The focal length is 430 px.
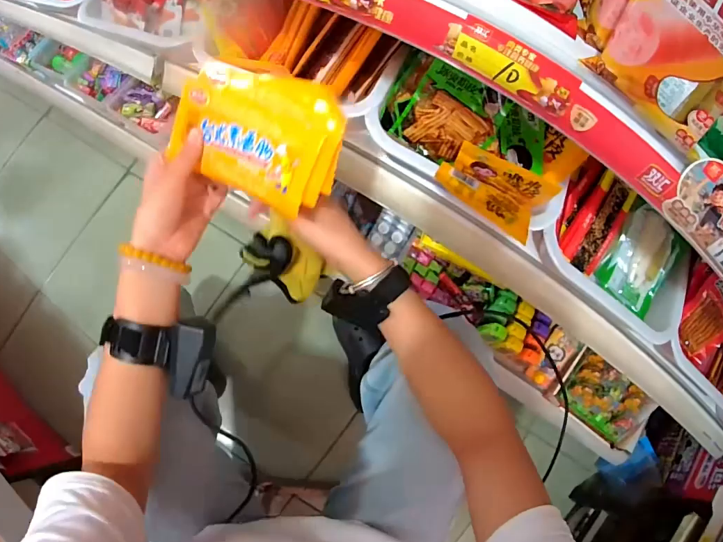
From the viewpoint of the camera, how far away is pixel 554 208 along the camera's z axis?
44.3 centimetres

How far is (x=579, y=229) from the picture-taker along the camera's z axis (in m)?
0.473

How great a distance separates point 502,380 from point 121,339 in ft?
2.360

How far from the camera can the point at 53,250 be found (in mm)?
891

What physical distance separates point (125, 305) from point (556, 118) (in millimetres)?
373

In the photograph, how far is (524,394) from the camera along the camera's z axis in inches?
31.66

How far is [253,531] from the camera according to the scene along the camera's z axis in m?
0.385

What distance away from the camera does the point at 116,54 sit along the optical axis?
1.735 ft

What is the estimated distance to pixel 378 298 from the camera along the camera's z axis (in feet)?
1.267

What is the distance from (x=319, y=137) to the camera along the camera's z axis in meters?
0.295

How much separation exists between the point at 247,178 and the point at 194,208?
7.2 cm

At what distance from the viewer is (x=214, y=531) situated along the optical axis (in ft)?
1.269

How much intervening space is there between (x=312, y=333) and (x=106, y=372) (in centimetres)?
59.2

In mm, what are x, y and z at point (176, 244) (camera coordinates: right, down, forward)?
(-153, -22, 330)

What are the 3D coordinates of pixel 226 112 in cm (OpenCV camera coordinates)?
(-10.3, -12.8, 31.2)

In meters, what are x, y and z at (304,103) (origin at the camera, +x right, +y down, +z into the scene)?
(-0.038, -0.122, 0.295)

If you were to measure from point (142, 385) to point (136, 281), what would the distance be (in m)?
0.092
